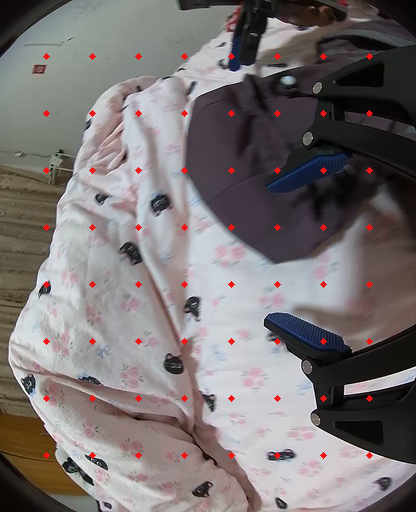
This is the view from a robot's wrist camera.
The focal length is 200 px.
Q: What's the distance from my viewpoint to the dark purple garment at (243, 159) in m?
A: 0.150 m
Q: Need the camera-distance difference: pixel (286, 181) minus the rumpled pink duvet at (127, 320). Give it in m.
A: -0.104 m
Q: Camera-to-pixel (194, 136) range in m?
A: 0.177 m
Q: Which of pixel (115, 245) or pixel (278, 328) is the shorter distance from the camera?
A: pixel (278, 328)
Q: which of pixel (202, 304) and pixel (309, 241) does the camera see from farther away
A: pixel (202, 304)
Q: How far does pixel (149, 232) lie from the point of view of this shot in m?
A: 0.237 m
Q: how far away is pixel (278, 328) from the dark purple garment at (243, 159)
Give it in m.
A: 0.131 m
